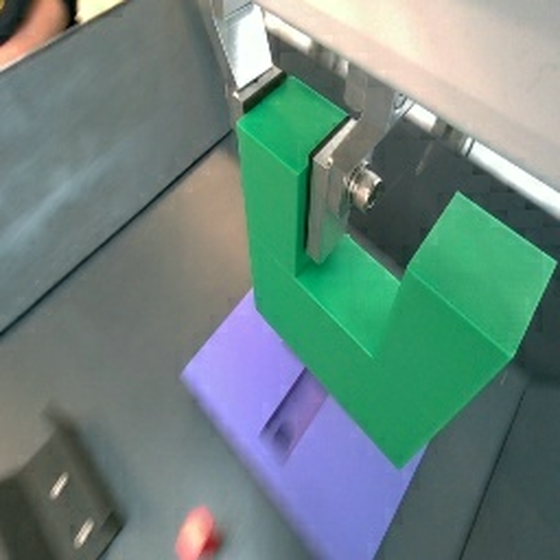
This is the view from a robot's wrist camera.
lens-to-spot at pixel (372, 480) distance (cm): 33
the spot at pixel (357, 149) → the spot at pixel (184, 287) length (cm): 41
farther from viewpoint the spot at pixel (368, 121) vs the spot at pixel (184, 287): spot at pixel (184, 287)
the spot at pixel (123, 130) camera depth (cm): 53
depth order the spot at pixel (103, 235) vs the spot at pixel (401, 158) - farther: spot at pixel (103, 235)
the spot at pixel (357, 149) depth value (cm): 11
